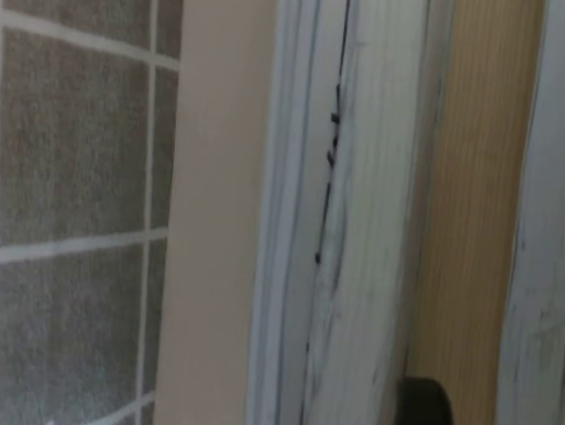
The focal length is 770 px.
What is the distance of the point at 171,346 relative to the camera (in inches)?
7.51

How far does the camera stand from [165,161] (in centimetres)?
18.8

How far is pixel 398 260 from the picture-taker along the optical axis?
159 millimetres

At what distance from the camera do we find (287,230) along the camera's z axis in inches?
6.13

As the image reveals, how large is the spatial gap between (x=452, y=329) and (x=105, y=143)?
91 millimetres

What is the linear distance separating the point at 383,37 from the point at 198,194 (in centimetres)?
5.9

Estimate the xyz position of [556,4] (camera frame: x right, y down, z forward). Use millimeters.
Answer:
(60, -46, 170)

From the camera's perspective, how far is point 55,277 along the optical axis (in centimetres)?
15.4

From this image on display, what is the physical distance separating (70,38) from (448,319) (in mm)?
104

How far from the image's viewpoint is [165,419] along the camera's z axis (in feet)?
0.627

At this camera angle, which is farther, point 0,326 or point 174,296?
point 174,296

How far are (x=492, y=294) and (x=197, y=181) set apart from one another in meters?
0.076

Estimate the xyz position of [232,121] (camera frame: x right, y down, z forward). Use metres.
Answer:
(-0.012, -0.022, 0.186)

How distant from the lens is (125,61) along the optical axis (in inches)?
6.68

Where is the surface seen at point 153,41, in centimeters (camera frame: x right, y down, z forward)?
(-2.9, -3.9, 18.0)

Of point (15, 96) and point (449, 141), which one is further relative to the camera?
point (449, 141)

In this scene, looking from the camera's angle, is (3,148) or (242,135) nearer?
(3,148)

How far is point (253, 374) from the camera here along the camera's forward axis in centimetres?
15.9

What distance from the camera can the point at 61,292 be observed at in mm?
156

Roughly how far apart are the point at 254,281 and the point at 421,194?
4.6 cm

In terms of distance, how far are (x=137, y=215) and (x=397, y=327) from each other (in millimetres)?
64
